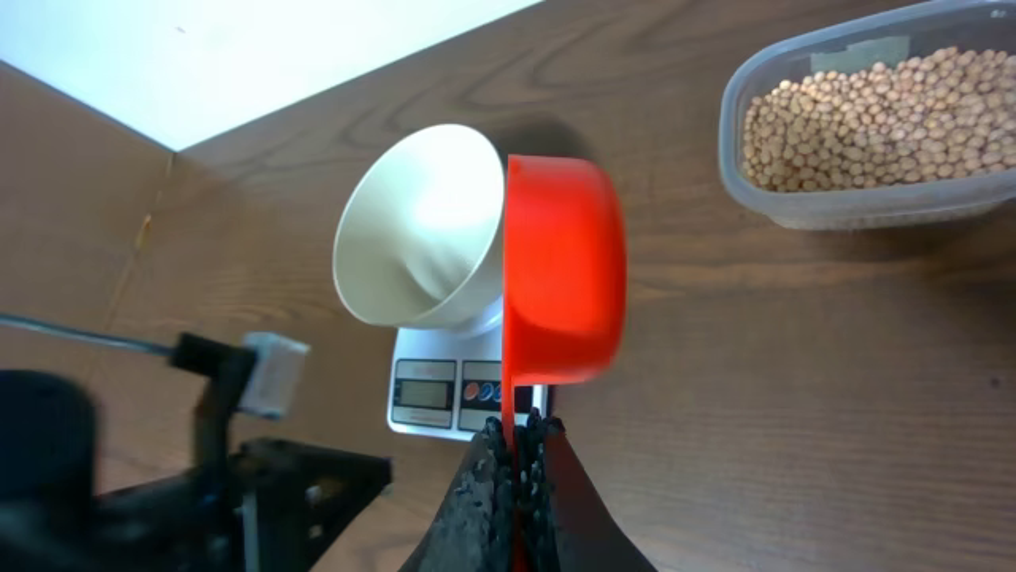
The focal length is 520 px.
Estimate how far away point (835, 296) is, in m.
0.316
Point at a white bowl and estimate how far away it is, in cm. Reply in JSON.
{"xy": [418, 237], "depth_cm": 46.7}
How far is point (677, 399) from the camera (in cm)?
34.5
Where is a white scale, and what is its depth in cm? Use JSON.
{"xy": [446, 359], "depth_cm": 43.3}
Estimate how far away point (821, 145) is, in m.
0.299
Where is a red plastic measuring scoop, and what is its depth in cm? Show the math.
Location: (565, 269)
Opposite edges: (504, 300), (625, 302)
Size in the image = √((625 - 504)² + (302 - 300)²) = 121 px
Real size ≈ 2.3 cm
Distance = focal length · real size / size in the image = 520 · 2.3 / 121 = 9.9 cm
